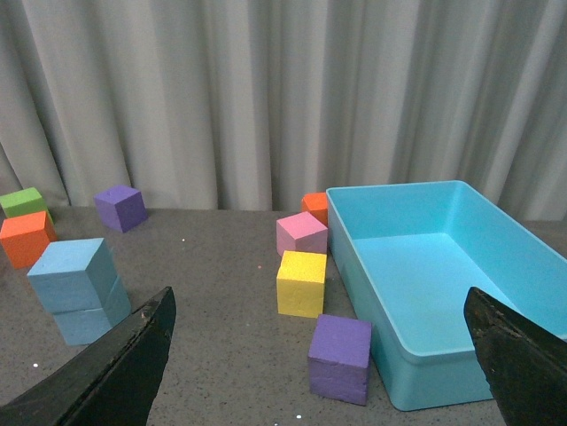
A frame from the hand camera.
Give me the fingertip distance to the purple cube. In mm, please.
268
